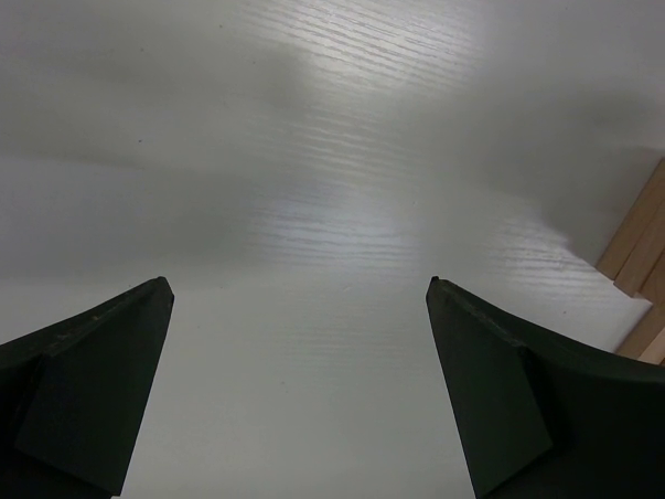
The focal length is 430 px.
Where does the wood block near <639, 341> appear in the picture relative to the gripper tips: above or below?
below
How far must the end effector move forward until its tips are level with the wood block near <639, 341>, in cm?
roughly 5.5 cm
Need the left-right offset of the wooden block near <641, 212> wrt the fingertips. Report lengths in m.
0.194 m right
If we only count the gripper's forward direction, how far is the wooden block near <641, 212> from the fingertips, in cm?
roughly 8.5 cm
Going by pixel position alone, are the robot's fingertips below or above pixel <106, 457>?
above
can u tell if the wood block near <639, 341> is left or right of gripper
right
